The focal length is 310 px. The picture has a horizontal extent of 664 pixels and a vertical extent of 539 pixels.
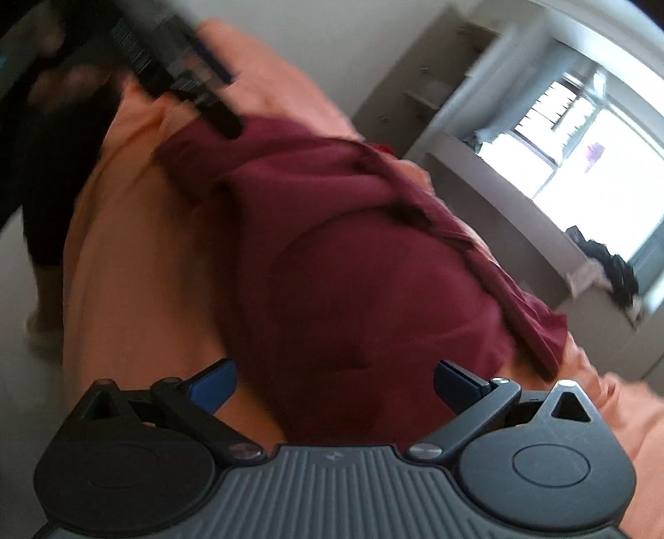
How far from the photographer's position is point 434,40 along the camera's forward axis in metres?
1.743

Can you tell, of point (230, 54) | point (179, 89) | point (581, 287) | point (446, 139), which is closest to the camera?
point (179, 89)

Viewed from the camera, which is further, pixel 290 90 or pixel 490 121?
pixel 490 121

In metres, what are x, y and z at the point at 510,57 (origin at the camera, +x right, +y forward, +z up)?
(1.310, 1.536, 1.756)

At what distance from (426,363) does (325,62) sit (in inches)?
82.80

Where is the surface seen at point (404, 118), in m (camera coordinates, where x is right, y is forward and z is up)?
(0.582, 2.303, 1.471)

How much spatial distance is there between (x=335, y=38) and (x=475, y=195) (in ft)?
5.266

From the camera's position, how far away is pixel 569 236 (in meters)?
1.541

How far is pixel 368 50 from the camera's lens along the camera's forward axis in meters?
1.653

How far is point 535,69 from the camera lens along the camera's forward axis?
5.662 feet

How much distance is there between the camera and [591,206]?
6.088ft

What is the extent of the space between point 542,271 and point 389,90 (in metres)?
1.818

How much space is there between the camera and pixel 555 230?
4.910 ft

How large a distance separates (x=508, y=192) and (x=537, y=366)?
5.833 ft

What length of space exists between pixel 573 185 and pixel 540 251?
43.46 inches

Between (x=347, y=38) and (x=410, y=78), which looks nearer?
(x=347, y=38)

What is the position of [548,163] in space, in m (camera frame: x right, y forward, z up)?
(1.747, 1.951, 1.052)

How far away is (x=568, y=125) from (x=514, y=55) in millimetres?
684

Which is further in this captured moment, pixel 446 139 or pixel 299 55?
pixel 446 139

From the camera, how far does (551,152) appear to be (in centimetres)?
192.9

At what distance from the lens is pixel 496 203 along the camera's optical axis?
1.731 meters

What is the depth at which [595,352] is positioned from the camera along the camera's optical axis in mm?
1322

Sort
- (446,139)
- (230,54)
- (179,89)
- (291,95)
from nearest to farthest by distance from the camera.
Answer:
(179,89), (230,54), (291,95), (446,139)
